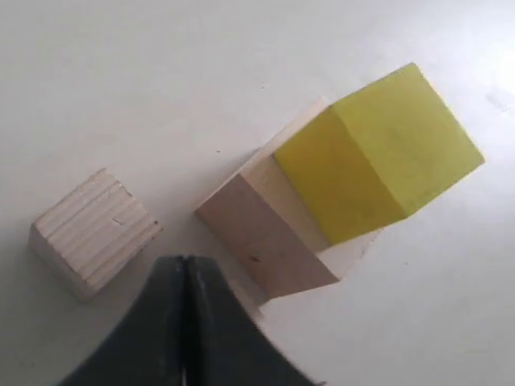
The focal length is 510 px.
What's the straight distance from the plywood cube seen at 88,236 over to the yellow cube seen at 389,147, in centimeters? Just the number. 15.2
